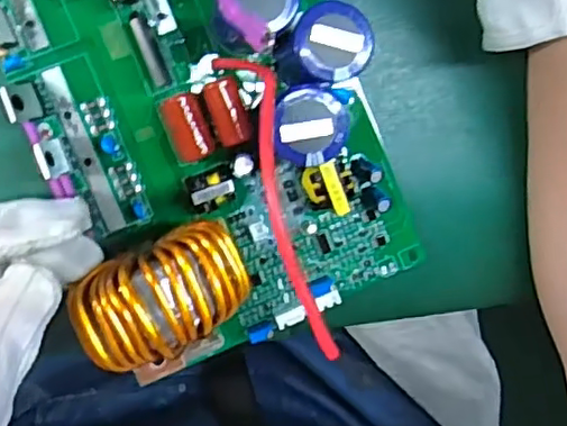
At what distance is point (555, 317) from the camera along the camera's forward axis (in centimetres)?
32.8

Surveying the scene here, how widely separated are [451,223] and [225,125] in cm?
12.2

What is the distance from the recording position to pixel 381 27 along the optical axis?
0.30 metres

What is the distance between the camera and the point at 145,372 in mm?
295

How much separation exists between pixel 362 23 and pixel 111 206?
129 mm

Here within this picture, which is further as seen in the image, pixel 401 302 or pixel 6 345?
pixel 401 302

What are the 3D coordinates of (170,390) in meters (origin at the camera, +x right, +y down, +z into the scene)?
(-0.071, 0.110, 0.429)

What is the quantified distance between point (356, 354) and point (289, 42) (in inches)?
10.61

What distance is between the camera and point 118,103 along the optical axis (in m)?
0.28

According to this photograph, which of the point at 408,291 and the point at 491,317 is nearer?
the point at 408,291

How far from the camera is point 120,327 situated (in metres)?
0.23

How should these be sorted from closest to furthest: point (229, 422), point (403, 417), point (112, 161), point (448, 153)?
1. point (112, 161)
2. point (448, 153)
3. point (229, 422)
4. point (403, 417)

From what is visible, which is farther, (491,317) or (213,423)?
(491,317)

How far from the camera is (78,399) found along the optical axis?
1.372 ft

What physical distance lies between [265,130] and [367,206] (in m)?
0.09

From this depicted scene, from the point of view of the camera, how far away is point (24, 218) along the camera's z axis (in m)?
0.21

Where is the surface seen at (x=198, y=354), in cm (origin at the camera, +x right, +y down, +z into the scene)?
(-3.7, 6.1, 29.6)

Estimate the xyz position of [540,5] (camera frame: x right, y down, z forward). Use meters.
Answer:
(0.094, -0.076, 0.241)

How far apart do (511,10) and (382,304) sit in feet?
0.49

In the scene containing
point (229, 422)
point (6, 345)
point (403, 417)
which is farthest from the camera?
point (403, 417)

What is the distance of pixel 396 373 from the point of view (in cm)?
48.0

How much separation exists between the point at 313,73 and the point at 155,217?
0.10 metres

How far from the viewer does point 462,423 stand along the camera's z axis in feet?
1.62
